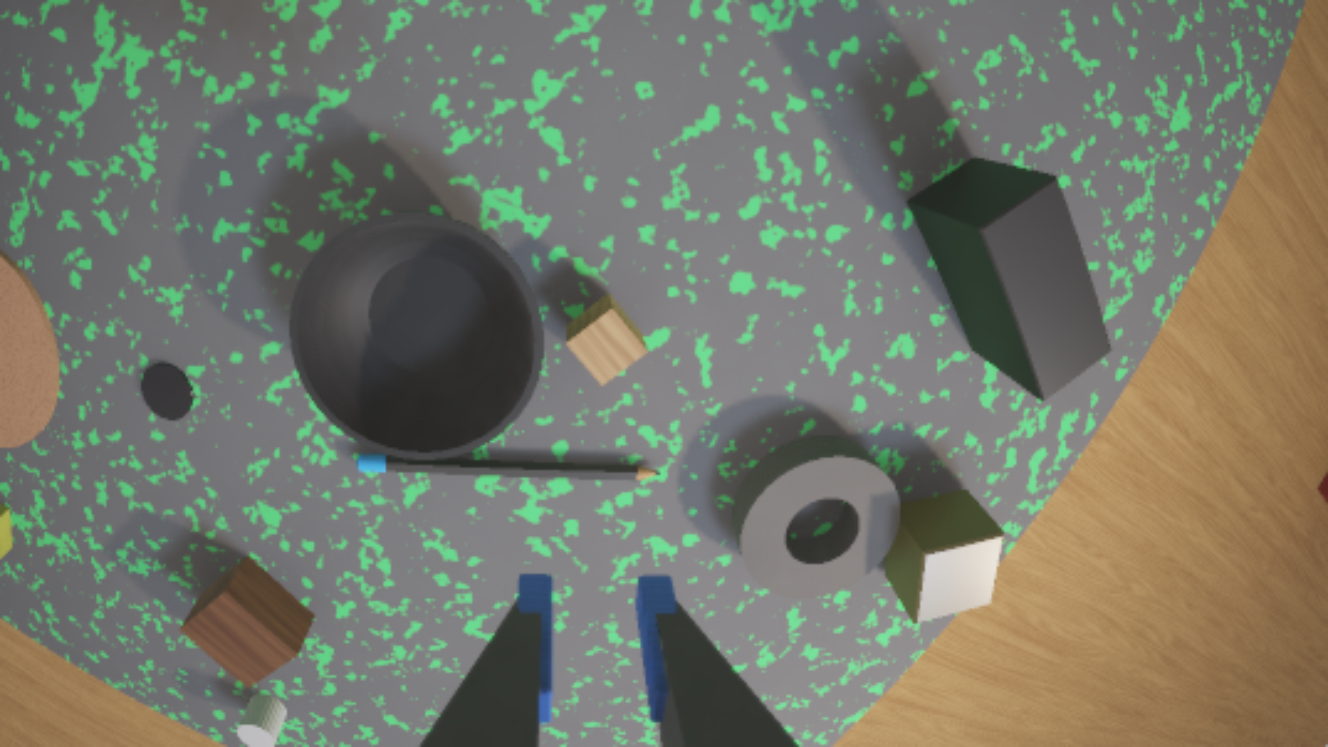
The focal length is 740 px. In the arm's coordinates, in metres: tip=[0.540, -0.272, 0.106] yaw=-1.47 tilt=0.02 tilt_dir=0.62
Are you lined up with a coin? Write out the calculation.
Coin: at (166, 392)
Spot straight below the gripper: (582, 361)
Gap right in the image ≈ -0.171 m
Gap up in the image ≈ -0.018 m
Image right, in the arm's axes = (cos(yaw), sin(yaw)) = (cos(-1.47), sin(-1.47)) = (0.101, -0.995)
Image up, in the arm's axes = (-sin(yaw), cos(yaw)) = (0.995, 0.101)
Move = gap right * image right + gap up * image up = -0.171 * (0.101, -0.995) + (-0.018) * (0.995, 0.101) = (-0.035, 0.168) m
New position = tip + move = (0.540, -0.272) + (-0.035, 0.168) = (0.505, -0.104) m
Distance to move = sqrt((-0.035)^2 + 0.168^2) = 0.172 m
Lined up (within 0.02 m)? 0.172 >= 0.02, so no
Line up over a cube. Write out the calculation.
Cube: at (604, 340)
Spot straight below the gripper: (582, 361)
Gap right in the image ≈ 0.007 m
Gap up in the image ≈ 0.015 m
Image right, in the arm's axes = (cos(yaw), sin(yaw)) = (cos(-1.47), sin(-1.47)) = (0.101, -0.995)
Image up, in the arm's axes = (-sin(yaw), cos(yaw)) = (0.995, 0.101)
Move = gap right * image right + gap up * image up = 0.007 * (0.101, -0.995) + 0.015 * (0.995, 0.101) = (0.016, -0.005) m
New position = tip + move = (0.540, -0.272) + (0.016, -0.005) = (0.556, -0.277) m
Distance to move = sqrt(0.016^2 + (-0.005)^2) = 0.017 m
Already lined up (within 0.02 m)? 0.017 < 0.02, so yes
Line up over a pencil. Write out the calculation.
Pencil: at (503, 468)
Spot straight below the gripper: (582, 361)
Gap right in the image ≈ -0.028 m
Gap up in the image ≈ -0.042 m
Image right, in the arm's axes = (cos(yaw), sin(yaw)) = (cos(-1.47), sin(-1.47)) = (0.101, -0.995)
Image up, in the arm's axes = (-sin(yaw), cos(yaw)) = (0.995, 0.101)
Move = gap right * image right + gap up * image up = -0.028 * (0.101, -0.995) + (-0.042) * (0.995, 0.101) = (-0.045, 0.024) m
New position = tip + move = (0.540, -0.272) + (-0.045, 0.024) = (0.495, -0.248) m
Distance to move = sqrt((-0.045)^2 + 0.024^2) = 0.051 m
Already lined up (within 0.02 m)? 0.051 >= 0.02, so no
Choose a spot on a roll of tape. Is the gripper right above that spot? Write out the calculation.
Roll of tape: at (797, 486)
Spot straight below the gripper: (582, 361)
Gap right in the image ≈ 0.084 m
Gap up in the image ≈ -0.041 m
Image right, in the arm's axes = (cos(yaw), sin(yaw)) = (cos(-1.47), sin(-1.47)) = (0.101, -0.995)
Image up, in the arm's axes = (-sin(yaw), cos(yaw)) = (0.995, 0.101)
Move = gap right * image right + gap up * image up = 0.084 * (0.101, -0.995) + (-0.041) * (0.995, 0.101) = (-0.032, -0.088) m
New position = tip + move = (0.540, -0.272) + (-0.032, -0.088) = (0.508, -0.360) m
Distance to move = sqrt((-0.032)^2 + (-0.088)^2) = 0.094 m
Lined up (within 0.02 m)? 0.094 >= 0.02, so no
